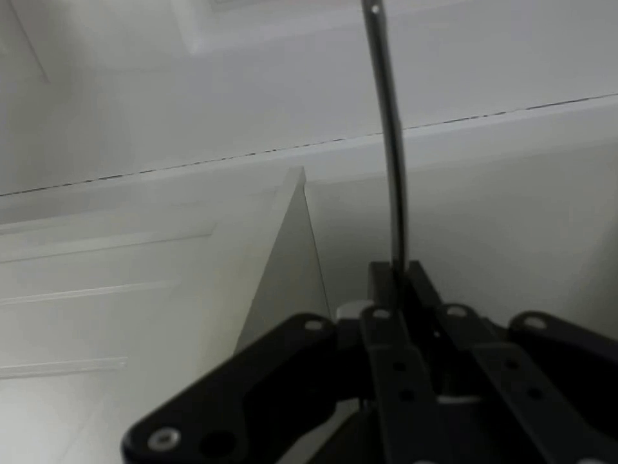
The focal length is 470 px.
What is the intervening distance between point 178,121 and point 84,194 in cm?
14.9

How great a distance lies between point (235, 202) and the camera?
1.080ft

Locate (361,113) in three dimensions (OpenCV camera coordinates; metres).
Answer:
(0.054, -0.122, 0.485)

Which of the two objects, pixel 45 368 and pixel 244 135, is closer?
pixel 45 368

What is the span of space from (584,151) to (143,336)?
0.296 m

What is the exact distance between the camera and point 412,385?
0.298ft

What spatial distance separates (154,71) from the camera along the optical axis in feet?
1.566

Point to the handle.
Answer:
(387, 96)

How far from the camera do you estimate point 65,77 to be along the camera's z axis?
1.597 ft

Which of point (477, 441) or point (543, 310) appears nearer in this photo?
point (477, 441)

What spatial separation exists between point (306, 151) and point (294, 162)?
0.018 m

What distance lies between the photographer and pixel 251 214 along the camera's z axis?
0.975 ft

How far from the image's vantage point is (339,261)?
0.370 meters

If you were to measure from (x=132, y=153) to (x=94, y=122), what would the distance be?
49 millimetres

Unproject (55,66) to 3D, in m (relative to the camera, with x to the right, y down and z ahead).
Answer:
(-0.258, -0.168, 0.482)

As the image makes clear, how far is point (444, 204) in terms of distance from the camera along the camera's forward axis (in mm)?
341

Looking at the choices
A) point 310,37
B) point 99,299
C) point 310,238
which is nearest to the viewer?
point 99,299

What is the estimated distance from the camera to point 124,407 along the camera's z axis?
0.523ft
